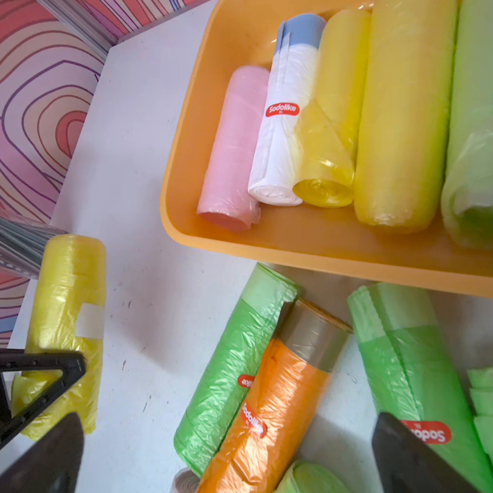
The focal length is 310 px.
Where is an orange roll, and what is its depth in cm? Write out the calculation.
Pixel: (253, 459)
Edges: (242, 405), (303, 436)
Apparent span = √((303 - 242)² + (436 - 405)²) = 68 px
Physical span ≈ 4.3 cm
Distance = focal length × physical span / apparent span = 310 × 4.3 / 68 = 19.6 cm
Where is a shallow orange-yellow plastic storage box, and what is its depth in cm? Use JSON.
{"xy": [312, 238], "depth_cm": 25.5}
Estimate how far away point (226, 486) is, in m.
0.207
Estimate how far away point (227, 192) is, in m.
0.265
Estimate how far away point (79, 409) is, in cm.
23.8
